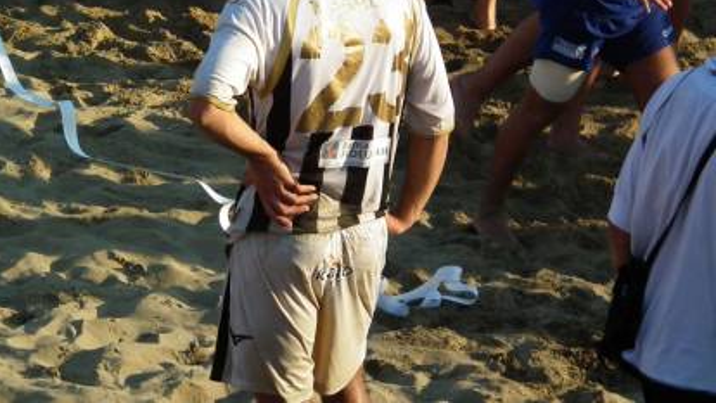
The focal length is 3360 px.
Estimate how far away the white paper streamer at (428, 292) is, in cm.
1125.0
